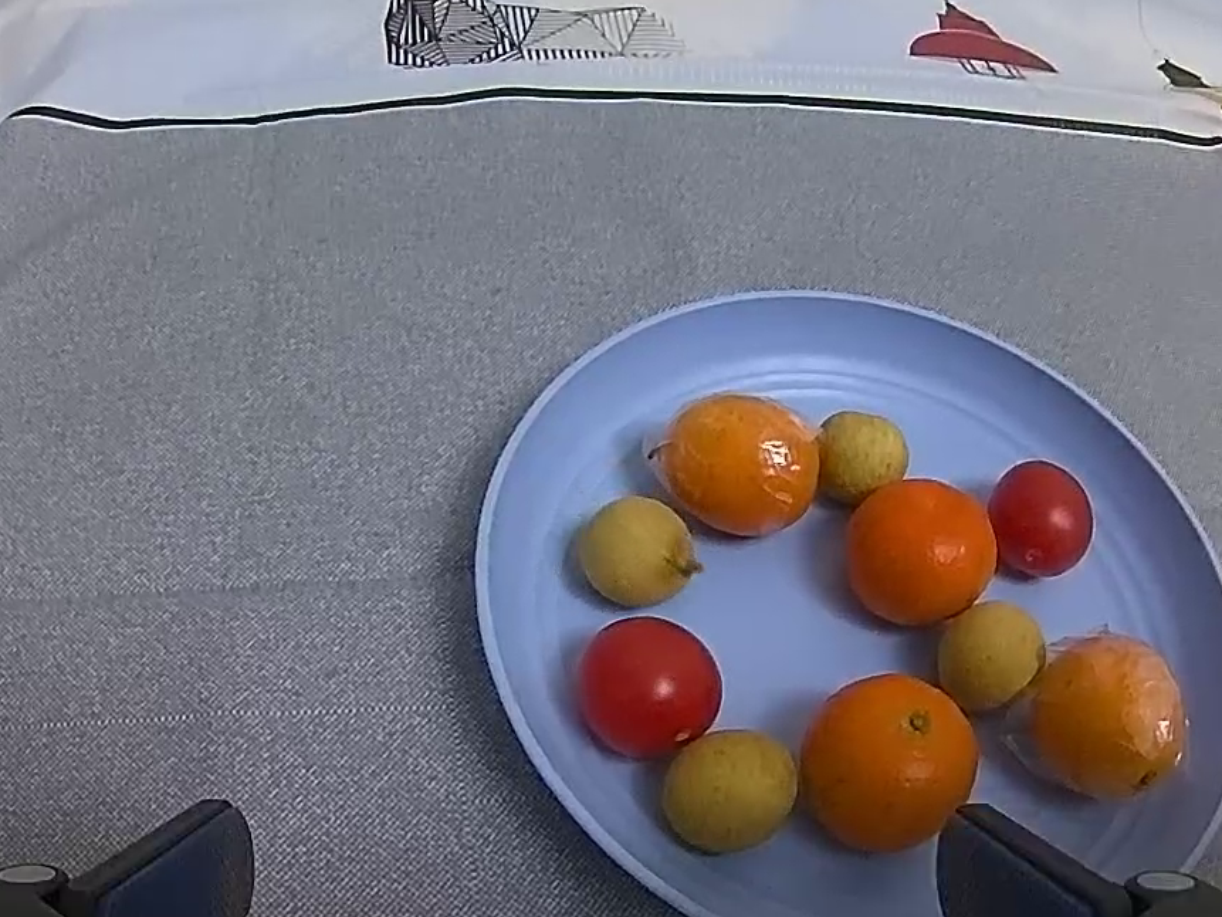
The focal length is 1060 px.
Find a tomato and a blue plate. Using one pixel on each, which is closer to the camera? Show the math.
Tomato: at (649, 687), depth ≈ 22.6 cm
Blue plate: at (972, 405), depth ≈ 30.1 cm
Compare the depths: 22.6 < 30.1
Answer: tomato
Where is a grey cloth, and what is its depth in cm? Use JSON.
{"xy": [43, 496], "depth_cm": 25.8}
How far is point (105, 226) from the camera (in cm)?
31.3
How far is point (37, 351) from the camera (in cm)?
28.4
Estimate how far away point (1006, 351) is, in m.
0.30
